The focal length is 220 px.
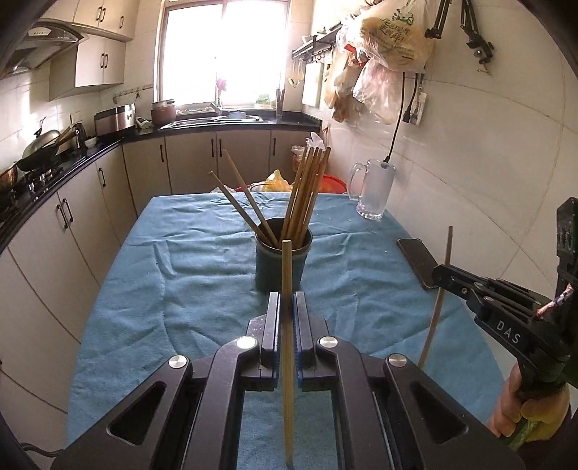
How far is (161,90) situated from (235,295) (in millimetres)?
2107

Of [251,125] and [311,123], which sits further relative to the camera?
[311,123]

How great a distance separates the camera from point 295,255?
0.29 metres

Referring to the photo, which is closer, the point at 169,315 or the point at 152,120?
the point at 169,315

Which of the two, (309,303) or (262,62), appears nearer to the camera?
(309,303)

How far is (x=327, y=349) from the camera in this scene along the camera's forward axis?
0.230 feet

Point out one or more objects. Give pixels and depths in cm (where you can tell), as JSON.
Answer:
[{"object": "thin pale wooden chopstick", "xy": [287, 325]}, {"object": "blue-cloth-covered table", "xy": [188, 289], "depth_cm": 33.4}]

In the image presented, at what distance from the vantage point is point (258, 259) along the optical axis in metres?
0.32

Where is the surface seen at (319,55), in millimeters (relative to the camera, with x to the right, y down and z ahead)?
(230, -1332, 1168)

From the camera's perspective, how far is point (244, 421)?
0.19m

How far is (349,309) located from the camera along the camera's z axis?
13.34 inches

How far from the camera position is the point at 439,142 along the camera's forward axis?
495mm

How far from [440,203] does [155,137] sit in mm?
1605

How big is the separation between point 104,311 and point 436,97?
3.107ft

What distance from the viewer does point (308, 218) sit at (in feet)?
1.06

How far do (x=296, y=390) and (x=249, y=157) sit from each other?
1457mm

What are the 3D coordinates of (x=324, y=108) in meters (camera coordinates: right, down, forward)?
(0.249, -0.889, 1.286)

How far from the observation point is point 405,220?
698mm
